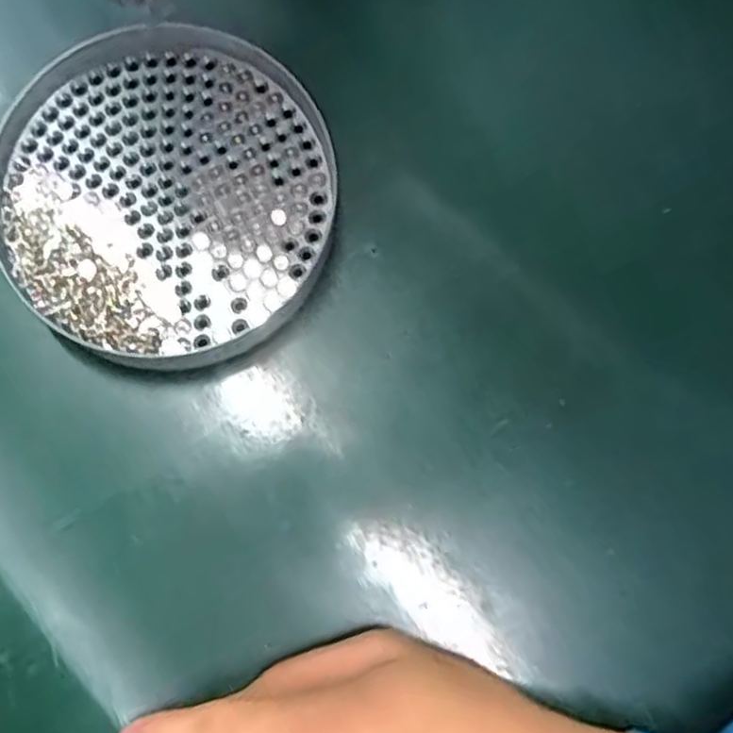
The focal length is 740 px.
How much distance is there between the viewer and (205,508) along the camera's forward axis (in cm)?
24.8

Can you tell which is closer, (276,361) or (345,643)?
(345,643)

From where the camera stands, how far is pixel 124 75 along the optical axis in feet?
0.860

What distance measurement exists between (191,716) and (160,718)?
0.014 m

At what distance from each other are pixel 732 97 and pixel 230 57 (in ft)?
0.628

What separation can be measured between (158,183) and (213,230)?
26 mm

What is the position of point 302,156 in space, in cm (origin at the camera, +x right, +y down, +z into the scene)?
(-2.3, -7.1, 25.9)

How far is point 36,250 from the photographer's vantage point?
0.242 metres

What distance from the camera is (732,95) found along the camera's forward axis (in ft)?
1.004

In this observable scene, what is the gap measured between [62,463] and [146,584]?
5.0cm

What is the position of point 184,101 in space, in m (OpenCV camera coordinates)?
(-0.064, -0.091, 0.261)

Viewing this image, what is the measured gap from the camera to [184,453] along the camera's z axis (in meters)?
0.252

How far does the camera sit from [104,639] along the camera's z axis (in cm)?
22.5

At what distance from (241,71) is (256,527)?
0.158m

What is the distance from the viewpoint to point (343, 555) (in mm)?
246

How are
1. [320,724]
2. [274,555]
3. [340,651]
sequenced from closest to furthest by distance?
[320,724] → [340,651] → [274,555]

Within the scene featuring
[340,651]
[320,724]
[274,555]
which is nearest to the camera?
[320,724]

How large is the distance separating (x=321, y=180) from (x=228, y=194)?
0.032 m

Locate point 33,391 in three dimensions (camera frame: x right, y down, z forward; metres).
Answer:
(-0.115, 0.008, 0.247)

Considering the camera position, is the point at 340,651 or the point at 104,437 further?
the point at 104,437

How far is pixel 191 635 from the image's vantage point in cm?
23.0

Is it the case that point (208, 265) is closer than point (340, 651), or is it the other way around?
point (340, 651)

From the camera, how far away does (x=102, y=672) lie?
0.730ft
